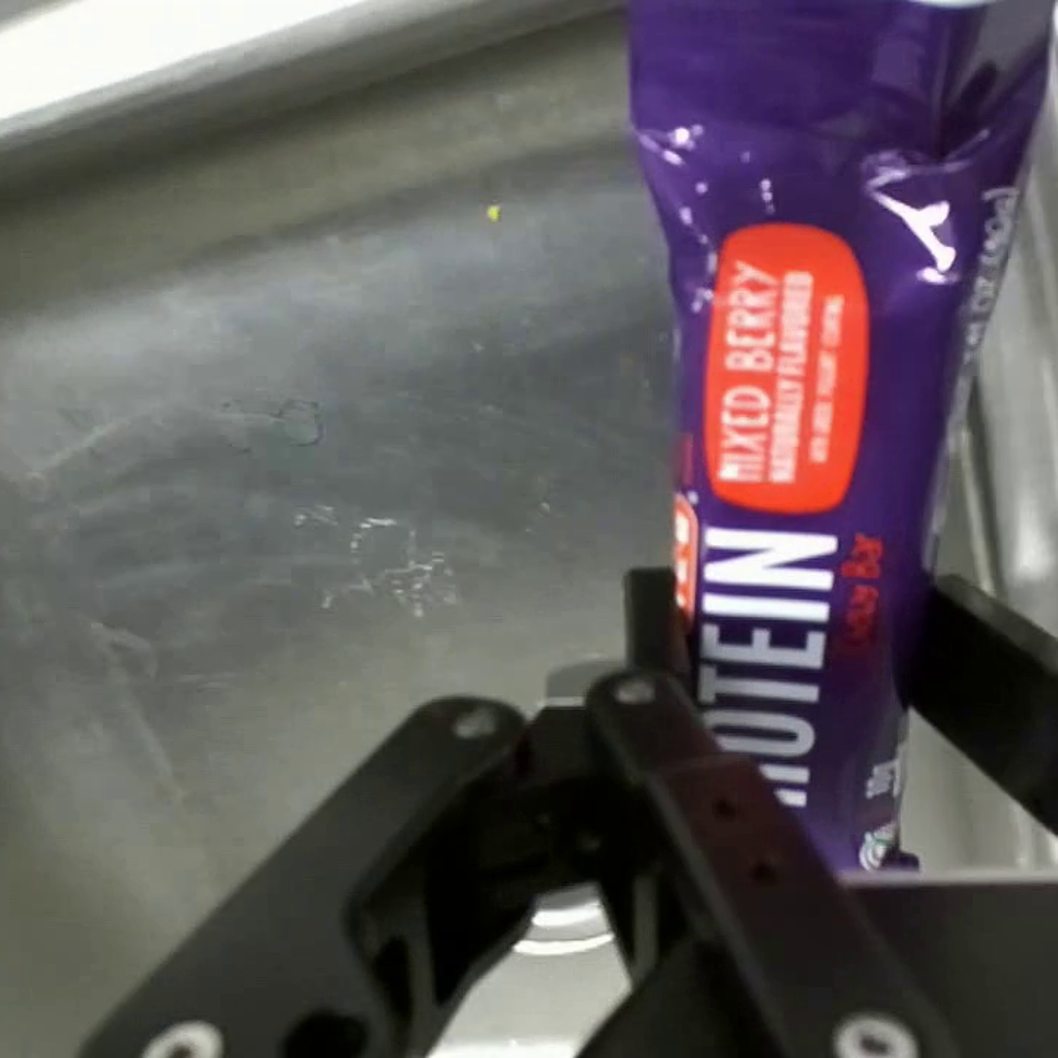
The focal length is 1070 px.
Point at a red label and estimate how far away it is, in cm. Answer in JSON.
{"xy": [789, 343], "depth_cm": 12.7}
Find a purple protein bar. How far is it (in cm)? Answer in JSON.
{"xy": [835, 112], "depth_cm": 11.6}
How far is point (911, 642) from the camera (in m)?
0.150
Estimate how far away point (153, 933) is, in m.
0.455
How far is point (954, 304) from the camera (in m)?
0.124
